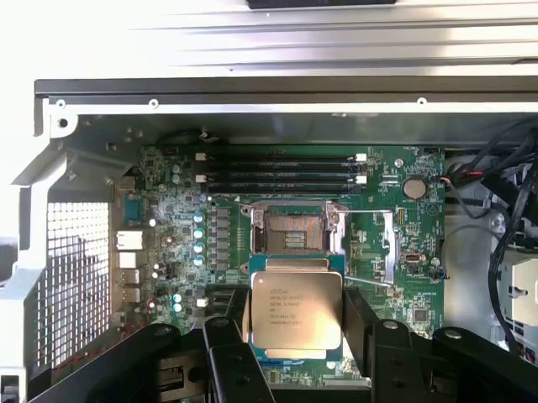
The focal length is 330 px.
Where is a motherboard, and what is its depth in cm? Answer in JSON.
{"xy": [167, 253], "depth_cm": 32.4}
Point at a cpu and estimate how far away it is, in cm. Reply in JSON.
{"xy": [296, 309], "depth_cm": 14.1}
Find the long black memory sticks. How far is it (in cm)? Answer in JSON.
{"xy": [276, 172], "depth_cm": 31.7}
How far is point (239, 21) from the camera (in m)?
0.343
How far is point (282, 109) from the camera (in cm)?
16.7
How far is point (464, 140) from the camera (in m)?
0.296
